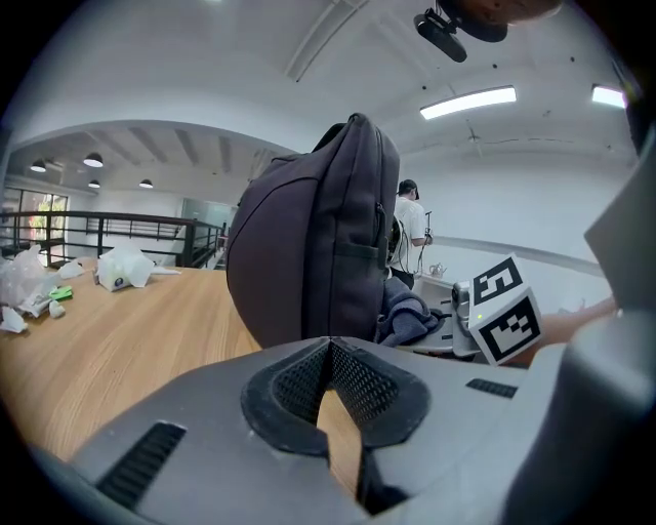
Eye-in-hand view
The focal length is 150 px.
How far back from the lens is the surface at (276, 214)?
0.16 meters.
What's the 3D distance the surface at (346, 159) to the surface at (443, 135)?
3.55 meters.
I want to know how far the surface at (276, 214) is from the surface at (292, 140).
2.38 meters.
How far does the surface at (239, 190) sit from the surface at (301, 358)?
6.48 meters.
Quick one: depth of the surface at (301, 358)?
0.08 meters.
